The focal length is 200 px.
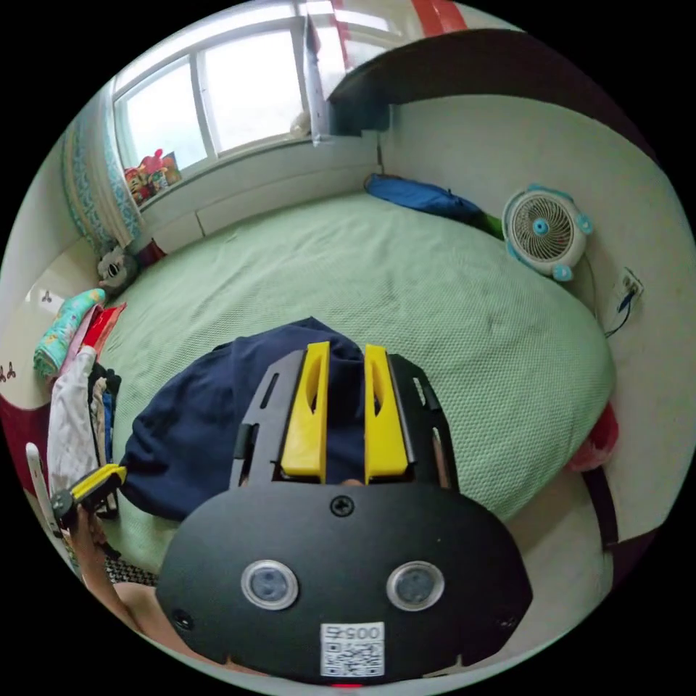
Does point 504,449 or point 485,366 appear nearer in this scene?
point 504,449

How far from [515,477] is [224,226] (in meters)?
1.605

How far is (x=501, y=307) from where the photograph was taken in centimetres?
32.5

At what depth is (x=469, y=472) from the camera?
7.74 inches

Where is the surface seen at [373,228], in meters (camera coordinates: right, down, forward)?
(0.077, -0.423, 0.604)

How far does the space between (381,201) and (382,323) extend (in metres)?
0.877

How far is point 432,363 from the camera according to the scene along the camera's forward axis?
0.940 ft

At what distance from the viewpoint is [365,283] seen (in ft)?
1.321

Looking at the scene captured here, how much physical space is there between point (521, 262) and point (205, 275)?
1.010 meters

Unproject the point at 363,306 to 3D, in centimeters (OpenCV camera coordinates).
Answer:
(2.4, -8.6, 35.8)

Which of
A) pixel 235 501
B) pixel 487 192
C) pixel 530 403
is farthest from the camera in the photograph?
pixel 487 192

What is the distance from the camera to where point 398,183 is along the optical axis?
2.535 ft

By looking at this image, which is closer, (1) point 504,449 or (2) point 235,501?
(2) point 235,501

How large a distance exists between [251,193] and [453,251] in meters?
1.196

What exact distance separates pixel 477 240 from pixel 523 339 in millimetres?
404

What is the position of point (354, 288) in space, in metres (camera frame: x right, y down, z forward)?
(0.008, -0.132, 0.394)

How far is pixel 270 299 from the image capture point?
16.33 inches

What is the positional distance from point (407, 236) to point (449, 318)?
0.360 meters

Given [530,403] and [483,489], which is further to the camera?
[530,403]

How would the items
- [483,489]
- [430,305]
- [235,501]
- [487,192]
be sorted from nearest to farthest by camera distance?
[235,501] < [483,489] < [430,305] < [487,192]

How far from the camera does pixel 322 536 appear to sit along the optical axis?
0.038m

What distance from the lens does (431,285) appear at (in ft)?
1.267

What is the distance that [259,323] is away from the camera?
374 mm
